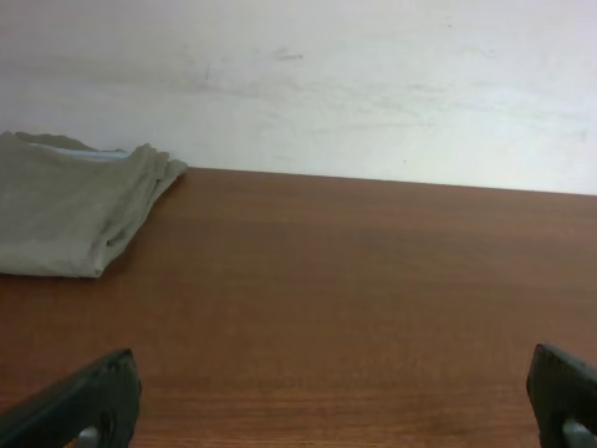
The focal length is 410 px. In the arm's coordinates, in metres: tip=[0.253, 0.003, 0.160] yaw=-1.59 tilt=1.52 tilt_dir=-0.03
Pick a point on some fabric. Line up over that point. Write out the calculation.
Fabric: at (44, 210)
Spot straight below the gripper: below the picture
Gap right in the picture ~ -0.281 m
Gap up in the picture ~ 0.288 m
Picture right, in the arm's axes = (cos(yaw), sin(yaw)) = (cos(-1.59), sin(-1.59)) = (-0.019, -1.000)
Picture up, in the arm's axes = (-sin(yaw), cos(yaw)) = (1.000, -0.019)
Move = gap right * picture right + gap up * picture up = -0.281 * (-0.019, -1.000) + 0.288 * (1.000, -0.019) = (0.293, 0.276) m
Target = tip + move = (0.253, 0.003) + (0.293, 0.276) = (0.546, 0.279) m
Distance to move = sqrt(0.293**2 + 0.276**2) = 0.403 m
Lined up to begin with (within 0.02 m)? 0.403 >= 0.02, so no
